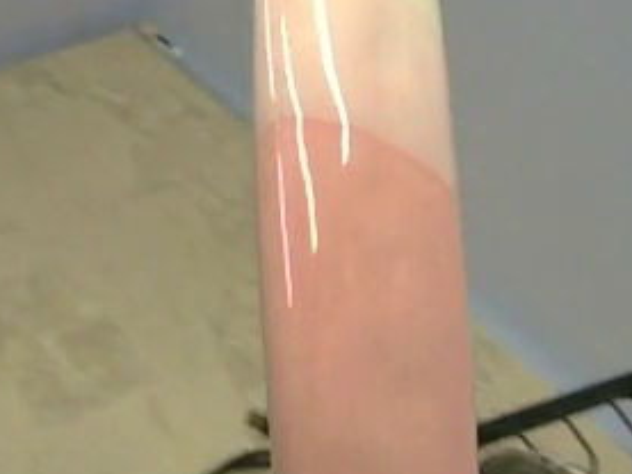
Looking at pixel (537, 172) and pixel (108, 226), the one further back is pixel (108, 226).
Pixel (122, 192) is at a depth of 83.7 cm.
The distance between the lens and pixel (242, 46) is 90.2 cm.
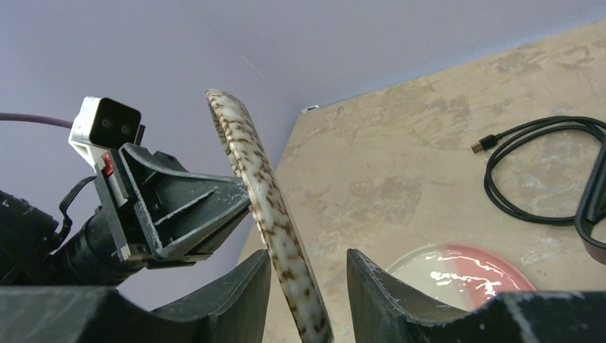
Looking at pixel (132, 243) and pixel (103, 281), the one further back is pixel (103, 281).
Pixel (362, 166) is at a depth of 58.5 cm.
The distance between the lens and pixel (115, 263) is 25.9 cm.
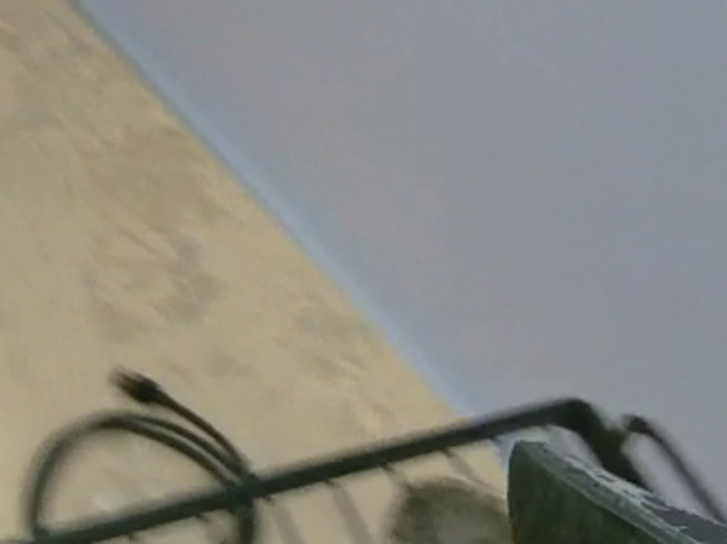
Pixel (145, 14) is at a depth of 81.3 cm.
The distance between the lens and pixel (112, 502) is 55.6 cm.
